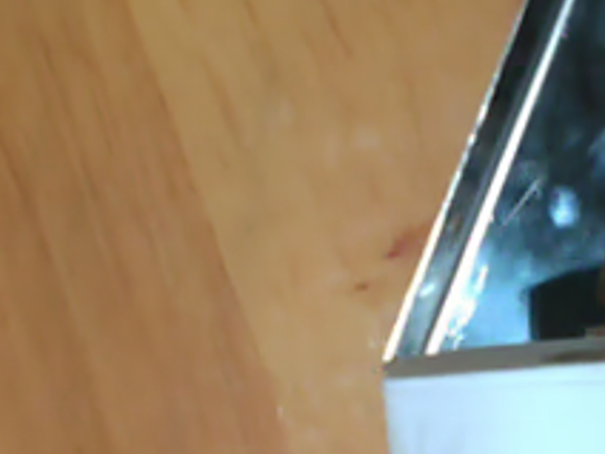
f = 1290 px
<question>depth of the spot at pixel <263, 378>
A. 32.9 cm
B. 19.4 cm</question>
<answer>A.</answer>
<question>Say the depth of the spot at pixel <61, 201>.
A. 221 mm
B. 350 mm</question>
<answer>B.</answer>
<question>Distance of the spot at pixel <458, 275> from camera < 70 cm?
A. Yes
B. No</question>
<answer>A.</answer>
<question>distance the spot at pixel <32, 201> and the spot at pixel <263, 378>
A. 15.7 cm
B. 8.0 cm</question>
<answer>B.</answer>
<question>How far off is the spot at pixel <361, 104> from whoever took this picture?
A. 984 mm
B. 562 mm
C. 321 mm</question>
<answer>C.</answer>
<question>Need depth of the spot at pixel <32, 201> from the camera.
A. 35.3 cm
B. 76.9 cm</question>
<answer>A.</answer>
